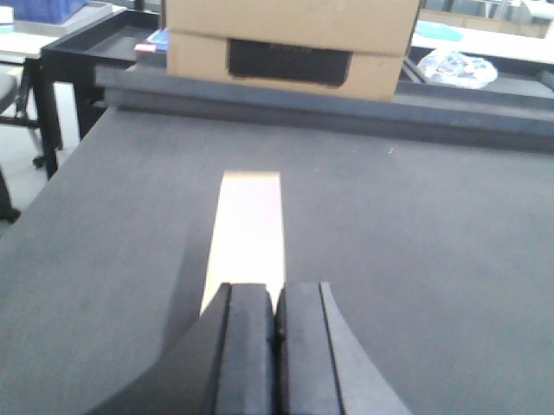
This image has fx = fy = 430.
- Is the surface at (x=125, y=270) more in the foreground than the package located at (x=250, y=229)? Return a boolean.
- False
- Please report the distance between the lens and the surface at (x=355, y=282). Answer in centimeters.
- 51 centimeters.
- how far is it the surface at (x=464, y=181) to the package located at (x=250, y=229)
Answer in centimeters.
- 53 centimeters.
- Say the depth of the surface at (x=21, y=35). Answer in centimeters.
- 133 centimeters.
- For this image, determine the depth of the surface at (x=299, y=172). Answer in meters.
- 0.73 meters.
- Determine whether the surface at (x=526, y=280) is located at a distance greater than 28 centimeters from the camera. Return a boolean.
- True
